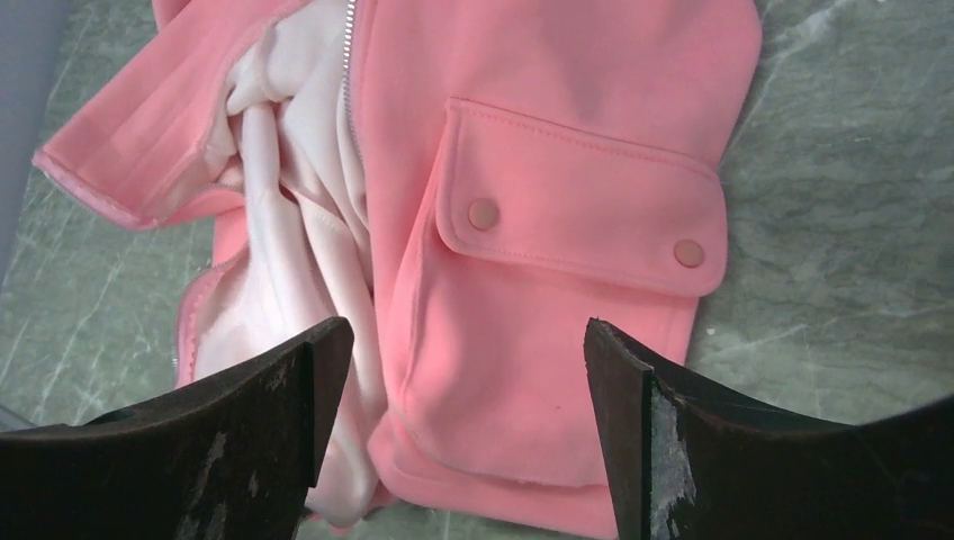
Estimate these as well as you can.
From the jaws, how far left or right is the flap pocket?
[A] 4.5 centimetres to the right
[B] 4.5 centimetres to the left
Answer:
A
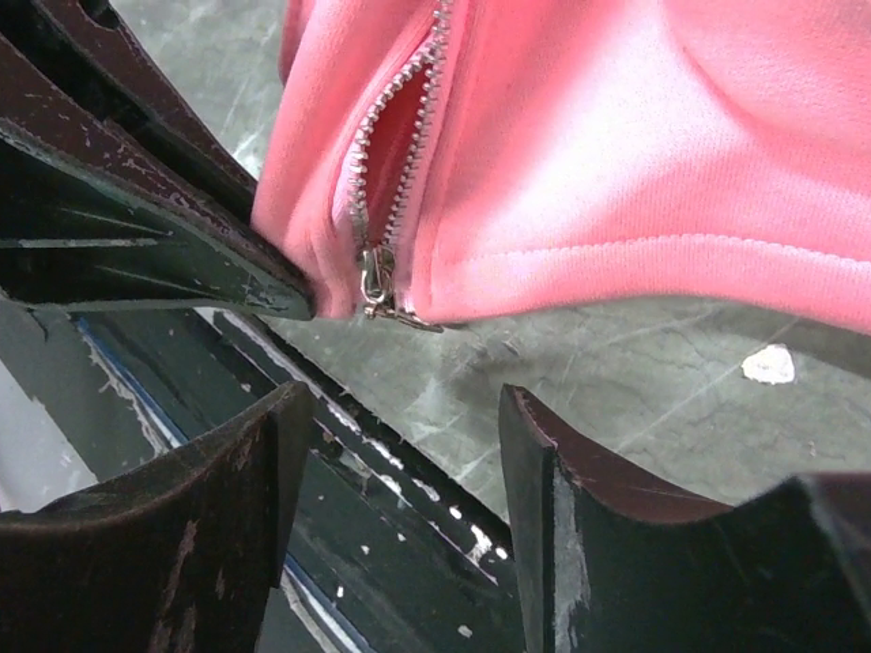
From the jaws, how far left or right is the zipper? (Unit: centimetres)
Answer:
0.6 centimetres to the left
